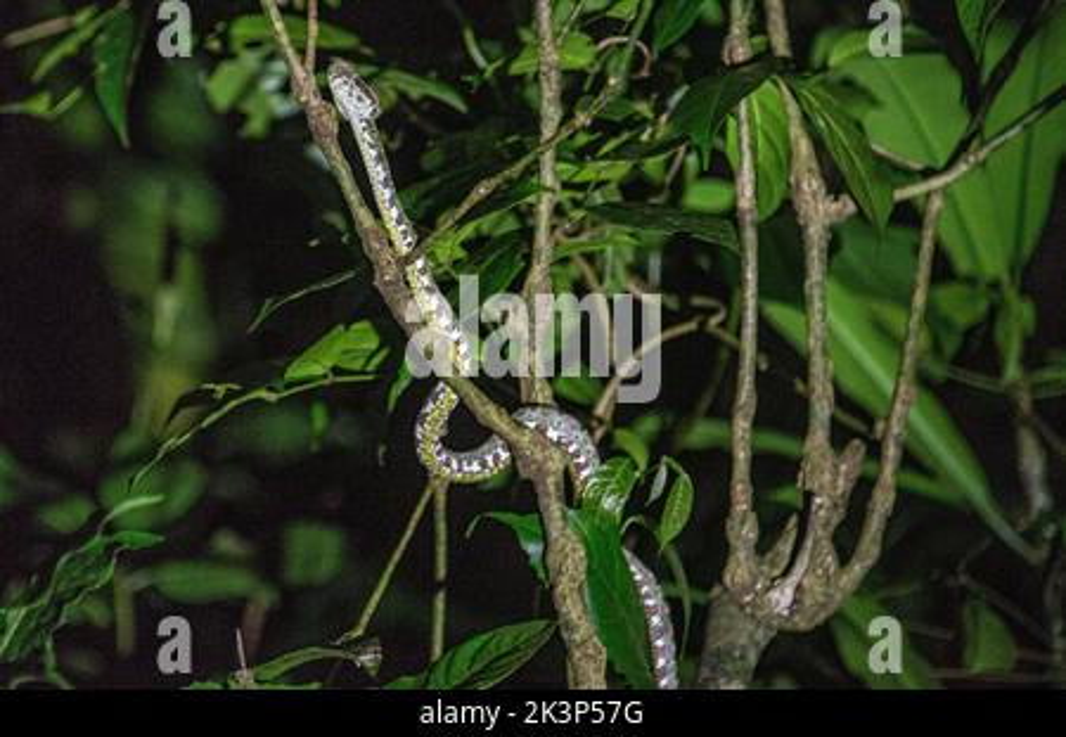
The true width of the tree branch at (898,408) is 0.01m.
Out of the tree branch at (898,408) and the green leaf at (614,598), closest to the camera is the green leaf.
